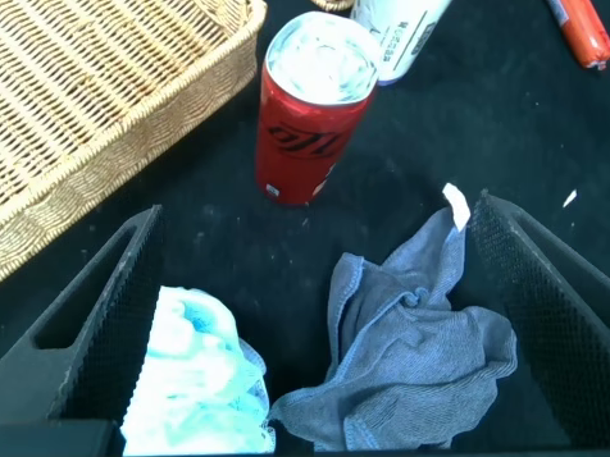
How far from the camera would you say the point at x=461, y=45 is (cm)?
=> 39.2
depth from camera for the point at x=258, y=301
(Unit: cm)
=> 30.1
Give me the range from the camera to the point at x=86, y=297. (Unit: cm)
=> 8.2
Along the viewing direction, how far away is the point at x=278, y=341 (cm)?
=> 29.7
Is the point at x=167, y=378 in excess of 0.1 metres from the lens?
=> yes
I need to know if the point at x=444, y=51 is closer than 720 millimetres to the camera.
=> yes
